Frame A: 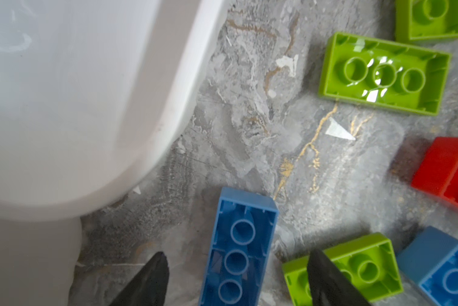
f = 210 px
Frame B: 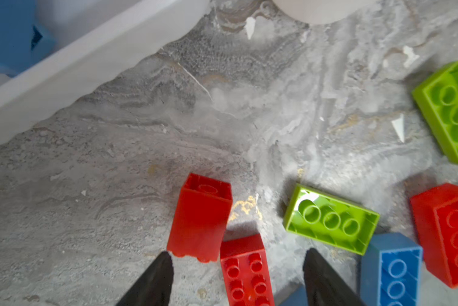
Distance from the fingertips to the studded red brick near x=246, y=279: 63 mm.
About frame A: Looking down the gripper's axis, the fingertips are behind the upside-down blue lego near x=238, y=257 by 13 mm.
